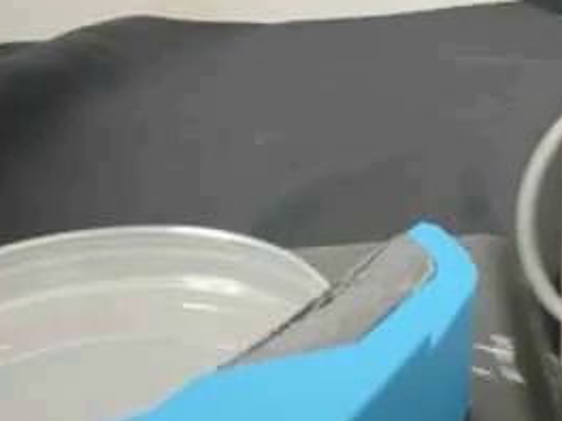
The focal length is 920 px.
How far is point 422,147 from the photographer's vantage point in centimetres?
68.2

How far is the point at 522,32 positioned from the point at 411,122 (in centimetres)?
25.7

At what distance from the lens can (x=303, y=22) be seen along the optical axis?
1.079 m

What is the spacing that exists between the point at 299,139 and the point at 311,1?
390 mm

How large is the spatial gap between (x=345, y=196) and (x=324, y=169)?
0.172 feet

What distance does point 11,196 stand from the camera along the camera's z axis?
69.7cm

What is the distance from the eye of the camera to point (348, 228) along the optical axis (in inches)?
22.75

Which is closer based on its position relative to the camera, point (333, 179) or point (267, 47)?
point (333, 179)

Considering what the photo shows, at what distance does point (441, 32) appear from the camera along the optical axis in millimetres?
958

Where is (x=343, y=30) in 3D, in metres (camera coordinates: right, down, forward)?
(0.069, -0.200, 1.021)

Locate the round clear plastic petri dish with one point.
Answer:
[39, 332]

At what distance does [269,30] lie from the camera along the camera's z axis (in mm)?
1058

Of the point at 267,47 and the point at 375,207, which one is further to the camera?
the point at 267,47

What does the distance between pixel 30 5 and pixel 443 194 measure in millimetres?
709

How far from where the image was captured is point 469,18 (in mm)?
1005

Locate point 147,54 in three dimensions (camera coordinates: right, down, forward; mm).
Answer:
(-140, -169, 1021)

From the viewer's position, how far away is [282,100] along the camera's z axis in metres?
0.827
